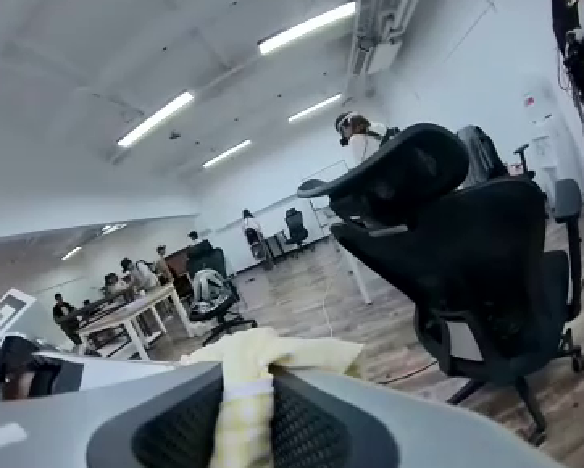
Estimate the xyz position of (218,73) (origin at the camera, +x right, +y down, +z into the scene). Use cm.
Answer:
(-107.8, -255.9, 333.8)

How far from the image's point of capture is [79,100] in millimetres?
2263

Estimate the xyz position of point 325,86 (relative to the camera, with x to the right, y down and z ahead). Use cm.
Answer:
(81.0, -325.7, 500.1)

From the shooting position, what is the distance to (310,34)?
3.206 m

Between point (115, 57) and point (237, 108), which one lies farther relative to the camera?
point (237, 108)

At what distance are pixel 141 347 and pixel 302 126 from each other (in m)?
5.462

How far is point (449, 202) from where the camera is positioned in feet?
1.251

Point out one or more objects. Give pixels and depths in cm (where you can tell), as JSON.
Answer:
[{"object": "fabric", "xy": [237, 433]}, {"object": "chair", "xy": [467, 246], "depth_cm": 43.8}]

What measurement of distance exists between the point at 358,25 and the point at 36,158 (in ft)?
16.679

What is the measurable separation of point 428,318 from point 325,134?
5578mm

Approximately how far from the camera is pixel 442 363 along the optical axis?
2.292 ft

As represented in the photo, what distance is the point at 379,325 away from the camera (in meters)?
1.711

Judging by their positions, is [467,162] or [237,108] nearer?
[467,162]

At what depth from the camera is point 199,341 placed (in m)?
2.675

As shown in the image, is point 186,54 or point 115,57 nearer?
point 115,57

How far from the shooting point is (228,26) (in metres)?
2.550

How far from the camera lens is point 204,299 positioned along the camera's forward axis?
2.317 meters

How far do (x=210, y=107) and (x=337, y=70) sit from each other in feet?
8.834
